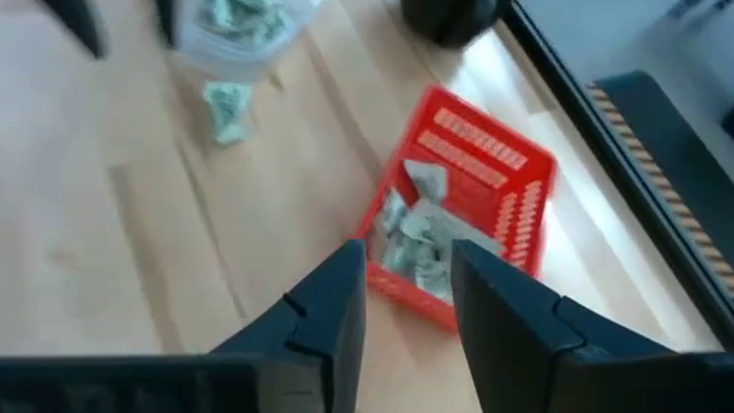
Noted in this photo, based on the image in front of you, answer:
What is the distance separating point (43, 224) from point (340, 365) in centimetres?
26.1

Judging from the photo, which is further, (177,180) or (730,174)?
(730,174)

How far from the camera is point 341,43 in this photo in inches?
15.42

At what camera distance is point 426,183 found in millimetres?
347

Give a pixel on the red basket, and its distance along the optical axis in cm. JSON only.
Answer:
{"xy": [420, 238], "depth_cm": 31.2}

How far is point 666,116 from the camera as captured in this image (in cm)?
205.6

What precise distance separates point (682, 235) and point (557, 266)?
0.454 feet

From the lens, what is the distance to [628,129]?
1921 millimetres

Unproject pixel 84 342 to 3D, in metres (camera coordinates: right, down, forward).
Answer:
(-0.145, 0.070, 0.240)

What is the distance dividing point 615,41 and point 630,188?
85.69 inches

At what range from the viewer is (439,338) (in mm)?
308

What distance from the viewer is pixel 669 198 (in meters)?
1.803

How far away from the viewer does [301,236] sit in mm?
305

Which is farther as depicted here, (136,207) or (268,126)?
(268,126)

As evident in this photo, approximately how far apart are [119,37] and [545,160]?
1.043ft

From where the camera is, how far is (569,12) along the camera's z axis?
2.183 metres

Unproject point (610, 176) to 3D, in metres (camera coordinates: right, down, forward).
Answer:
(0.232, -0.029, 0.434)

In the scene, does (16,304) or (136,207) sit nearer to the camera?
(16,304)
